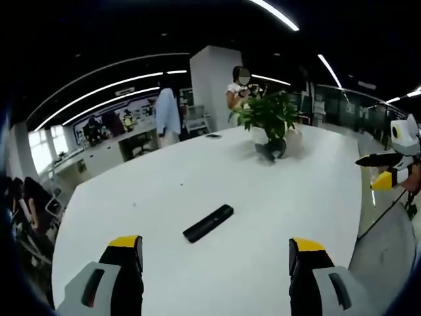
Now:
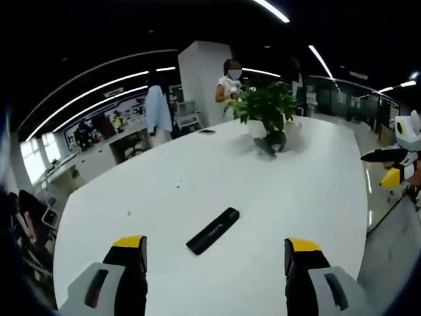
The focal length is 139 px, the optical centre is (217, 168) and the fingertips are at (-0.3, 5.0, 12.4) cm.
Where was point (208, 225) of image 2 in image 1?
[204, 218]
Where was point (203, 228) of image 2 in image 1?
[199, 221]
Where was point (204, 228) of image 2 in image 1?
[200, 221]
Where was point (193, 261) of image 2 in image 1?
[187, 249]
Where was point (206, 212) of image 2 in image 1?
[204, 208]
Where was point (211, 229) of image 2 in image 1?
[207, 221]
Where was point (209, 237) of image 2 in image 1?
[204, 228]
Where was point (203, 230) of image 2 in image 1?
[199, 222]
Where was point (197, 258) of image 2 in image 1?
[192, 246]
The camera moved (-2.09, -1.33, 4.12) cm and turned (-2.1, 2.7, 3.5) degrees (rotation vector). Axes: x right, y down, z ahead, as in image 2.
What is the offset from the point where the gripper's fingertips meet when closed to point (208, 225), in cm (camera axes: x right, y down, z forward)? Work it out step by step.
Match in image 1: (204, 218)
Lens distortion: small
Corrected for the turn = (204, 218) rotated by (2.1, -2.7, -3.5) degrees = (200, 213)
Parallax in y = 213 - 225 = -12 px
Pixels from centre = 213 - 168 = 45 px
Depth = (focal length * move down - pixels from centre * move ahead) / parallax = (139 * (-1.33) - 45 * 4.12) / (-12) = (-184.87 - 185.4) / (-12) = -370.27 / (-12) = 30.9 cm
Right of the camera ≈ -1.9 cm
Down from the camera ≈ 13.3 cm
Offset = (right, down, depth) - fingertips = (-1.9, 13.3, 30.9) - (-0.3, 5.0, 12.4) = (-1.6, 8.3, 18.5) cm
Between the fingers? no
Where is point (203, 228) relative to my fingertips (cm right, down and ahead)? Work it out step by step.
Match in image 1: (199, 221)
Lens distortion: too large to triangulate
Depth ≈ 30.7 cm
Right of the camera ≈ -3.2 cm
Down from the camera ≈ 14.2 cm
Offset = (right, down, depth) - fingertips = (-3.2, 14.2, 30.7) - (-0.3, 5.0, 12.4) = (-2.9, 9.2, 18.3) cm
Between the fingers? no
